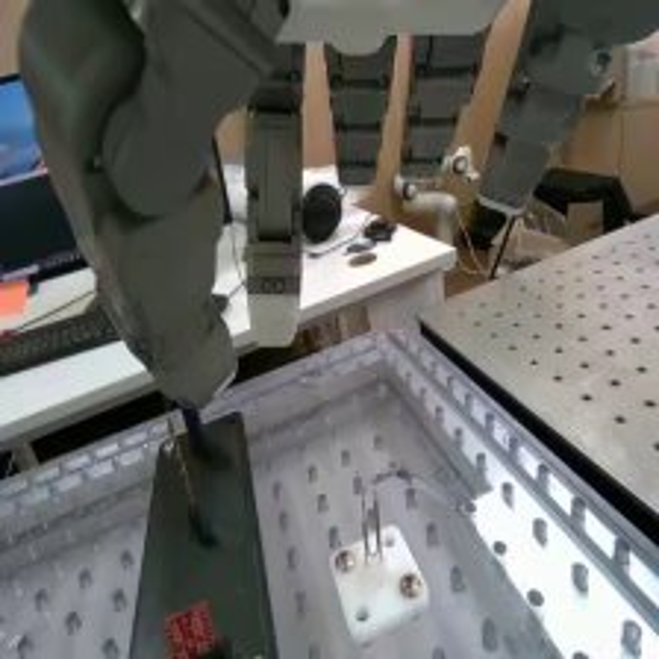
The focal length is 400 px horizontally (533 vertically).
(1) Determine whether the white block at <369, 601> is narrower than 6 cm.
A) No
B) Yes
Solution: B)
(2) How far from the camera would you say the paper clip at <378, 528> is?
A) 11.5 cm
B) 6.1 cm
C) 21.5 cm
D) 3.3 cm
Solution: C)
(3) Compute the depth of the white block at <369, 601> in camera coordinates.
A) 18.8 cm
B) 39.0 cm
Solution: A)
